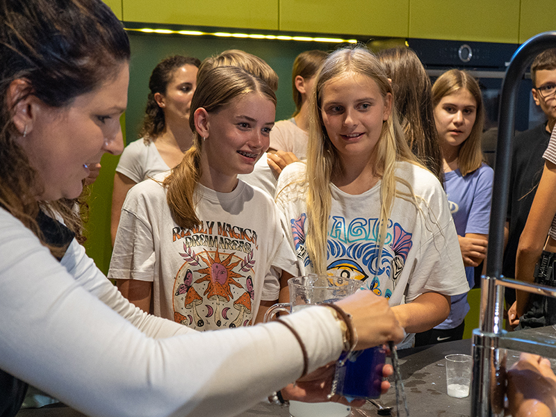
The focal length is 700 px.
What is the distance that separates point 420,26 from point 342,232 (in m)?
1.87

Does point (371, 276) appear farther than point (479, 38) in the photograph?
No

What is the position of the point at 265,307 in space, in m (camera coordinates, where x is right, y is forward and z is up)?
(-0.03, 1.60, -0.23)

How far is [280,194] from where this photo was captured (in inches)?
65.2

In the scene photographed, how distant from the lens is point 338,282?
1012 mm

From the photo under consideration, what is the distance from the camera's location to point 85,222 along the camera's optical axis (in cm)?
151

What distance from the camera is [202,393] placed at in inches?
25.8

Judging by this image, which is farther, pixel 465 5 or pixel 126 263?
pixel 465 5

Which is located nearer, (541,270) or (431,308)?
(431,308)

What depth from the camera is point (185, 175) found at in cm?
155

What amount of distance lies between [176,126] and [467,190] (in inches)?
44.5

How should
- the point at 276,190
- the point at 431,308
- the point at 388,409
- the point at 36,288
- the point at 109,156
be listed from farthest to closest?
1. the point at 109,156
2. the point at 276,190
3. the point at 431,308
4. the point at 388,409
5. the point at 36,288

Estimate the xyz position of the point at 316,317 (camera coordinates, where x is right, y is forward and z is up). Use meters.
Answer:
(0.04, 0.72, -0.11)

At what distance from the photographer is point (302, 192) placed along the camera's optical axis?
1.61 m

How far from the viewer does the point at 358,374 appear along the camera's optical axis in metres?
0.86

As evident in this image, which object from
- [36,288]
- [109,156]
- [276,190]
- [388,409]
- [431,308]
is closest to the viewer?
[36,288]

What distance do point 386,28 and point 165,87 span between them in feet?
3.35

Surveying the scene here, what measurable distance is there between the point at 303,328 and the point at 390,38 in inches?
103

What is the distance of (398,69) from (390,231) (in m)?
0.86

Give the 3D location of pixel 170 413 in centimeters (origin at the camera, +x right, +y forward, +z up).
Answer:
(-10, 66, -19)

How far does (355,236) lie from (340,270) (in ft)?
0.26

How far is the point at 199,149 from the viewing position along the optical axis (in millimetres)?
1603

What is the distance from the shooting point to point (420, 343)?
2004 mm
